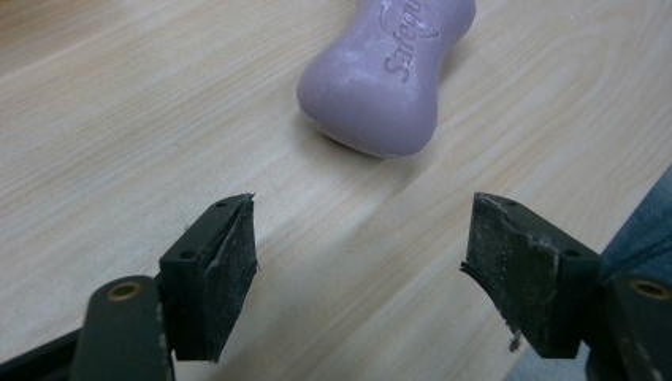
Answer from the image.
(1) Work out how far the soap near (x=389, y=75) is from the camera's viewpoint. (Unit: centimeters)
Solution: 11.0 cm.
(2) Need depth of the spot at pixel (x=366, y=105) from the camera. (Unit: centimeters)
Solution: 10.9 cm.
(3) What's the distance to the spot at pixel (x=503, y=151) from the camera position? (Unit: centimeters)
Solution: 14.6 cm.
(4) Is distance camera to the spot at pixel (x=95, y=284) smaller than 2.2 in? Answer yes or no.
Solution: No.
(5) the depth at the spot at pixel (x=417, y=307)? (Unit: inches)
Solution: 4.6 in.
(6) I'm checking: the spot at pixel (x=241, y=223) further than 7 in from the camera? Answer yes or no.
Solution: No.
